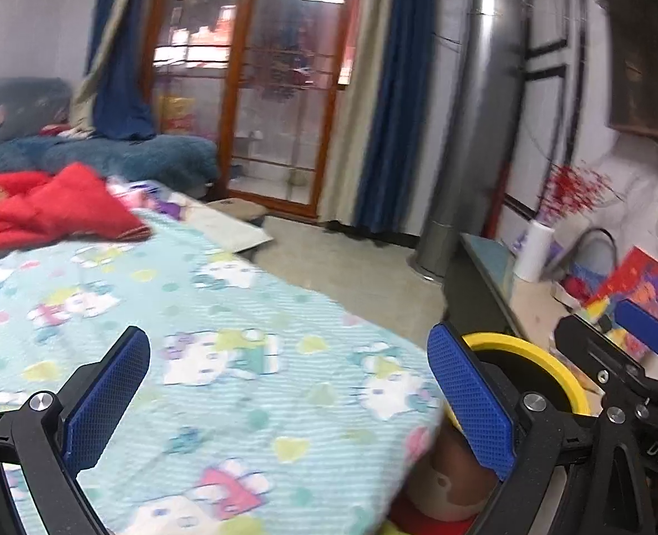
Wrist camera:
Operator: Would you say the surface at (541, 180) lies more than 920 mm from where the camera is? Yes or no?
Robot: yes
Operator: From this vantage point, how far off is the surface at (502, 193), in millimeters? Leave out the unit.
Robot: 1831
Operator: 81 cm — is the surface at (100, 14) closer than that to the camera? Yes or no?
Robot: no
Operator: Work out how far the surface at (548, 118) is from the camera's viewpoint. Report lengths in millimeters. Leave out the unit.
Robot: 1343
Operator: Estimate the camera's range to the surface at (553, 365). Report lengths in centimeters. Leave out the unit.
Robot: 48.6
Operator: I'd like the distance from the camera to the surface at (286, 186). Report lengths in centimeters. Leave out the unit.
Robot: 252.7
